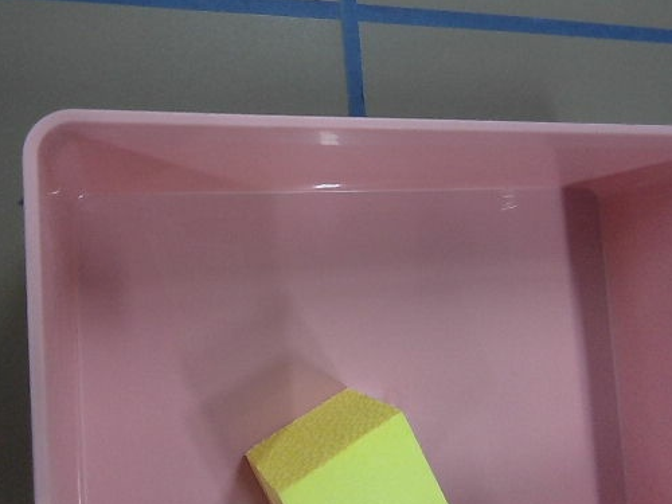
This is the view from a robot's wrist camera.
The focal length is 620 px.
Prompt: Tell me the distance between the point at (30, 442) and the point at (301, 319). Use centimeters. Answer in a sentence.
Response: Measured in 3D, the distance from the point at (30, 442) to the point at (301, 319) is 13.5 cm.

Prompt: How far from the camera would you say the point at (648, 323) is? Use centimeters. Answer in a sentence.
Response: In this image, the depth of the point at (648, 323) is roughly 36.7 cm.

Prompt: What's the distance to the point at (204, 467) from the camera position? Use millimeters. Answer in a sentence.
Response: The estimated depth of the point at (204, 467) from the camera is 295 mm.

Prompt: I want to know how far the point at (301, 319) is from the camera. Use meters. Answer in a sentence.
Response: In this image, the depth of the point at (301, 319) is roughly 0.317 m.

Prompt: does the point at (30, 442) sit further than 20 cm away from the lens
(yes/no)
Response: yes

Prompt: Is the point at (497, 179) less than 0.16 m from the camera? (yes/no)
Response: no

